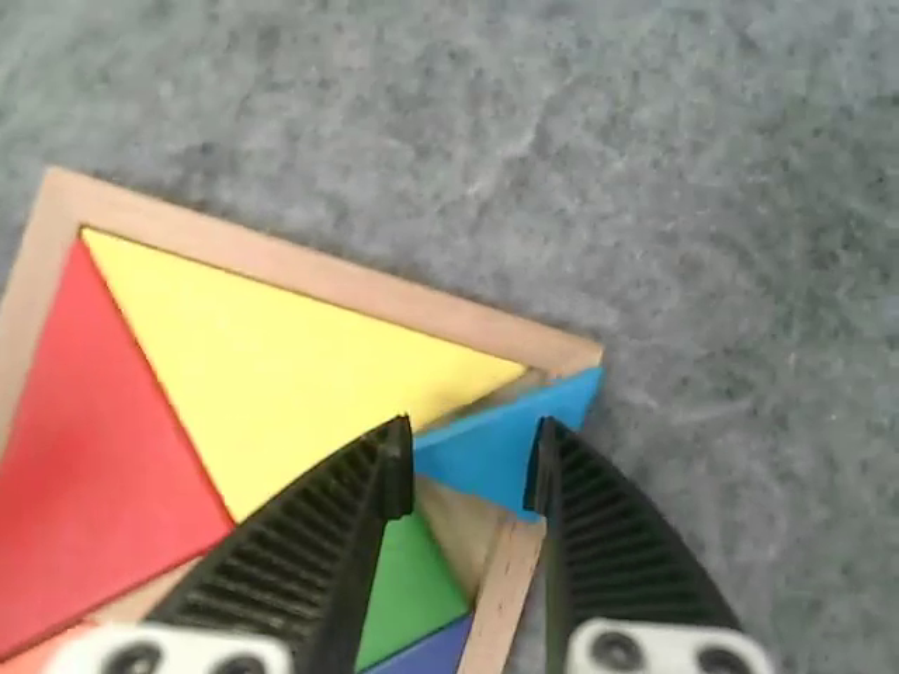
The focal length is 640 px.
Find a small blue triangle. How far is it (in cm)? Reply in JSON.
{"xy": [479, 455], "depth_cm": 13.3}
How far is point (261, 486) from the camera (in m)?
0.135
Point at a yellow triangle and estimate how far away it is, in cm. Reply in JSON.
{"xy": [273, 375], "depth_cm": 13.5}
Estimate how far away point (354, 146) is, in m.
0.141
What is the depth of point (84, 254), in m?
0.133
